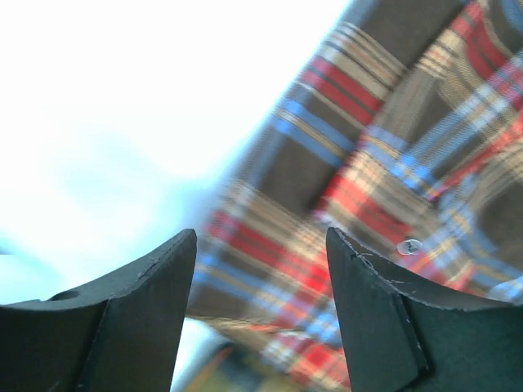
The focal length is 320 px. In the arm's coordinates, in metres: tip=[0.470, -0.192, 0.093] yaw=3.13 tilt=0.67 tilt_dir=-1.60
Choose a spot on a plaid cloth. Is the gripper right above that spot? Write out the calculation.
Plaid cloth: at (391, 144)
Spot straight below the gripper: (259, 206)
Offset right in the picture ~ 0.088 m
Offset up in the picture ~ 0.040 m
Picture right, in the arm's axes = (cos(yaw), sin(yaw)) = (cos(3.13), sin(3.13)) = (-1.000, 0.012)
Picture up, in the arm's axes = (-sin(yaw), cos(yaw)) = (-0.012, -1.000)
Move = offset right * picture right + offset up * picture up = 0.088 * (-1.000, 0.012) + 0.040 * (-0.012, -1.000) = (-0.088, -0.039) m
Target = tip + move = (0.470, -0.192) + (-0.088, -0.039) = (0.382, -0.231) m
Distance to move = sqrt((-0.088)**2 + (-0.039)**2) = 0.096 m
Lined up (within 0.02 m)? 0.096 >= 0.02, so no
